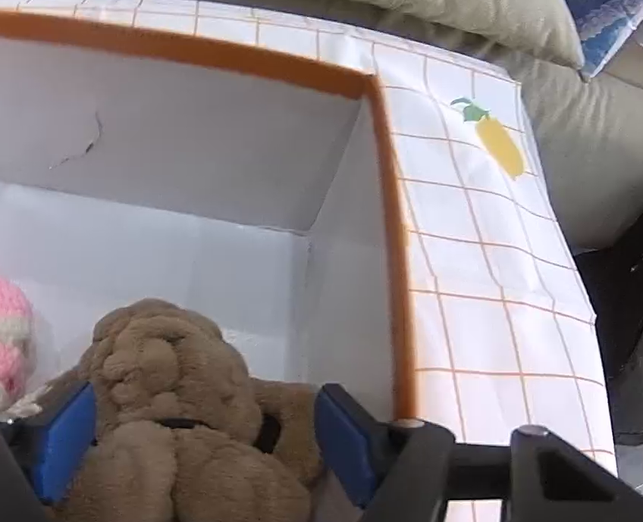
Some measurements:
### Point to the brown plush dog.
171,379

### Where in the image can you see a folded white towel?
Can't see any folded white towel

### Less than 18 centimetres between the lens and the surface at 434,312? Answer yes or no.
No

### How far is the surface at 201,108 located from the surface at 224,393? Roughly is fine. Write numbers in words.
Thirteen centimetres

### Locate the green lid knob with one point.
Not found

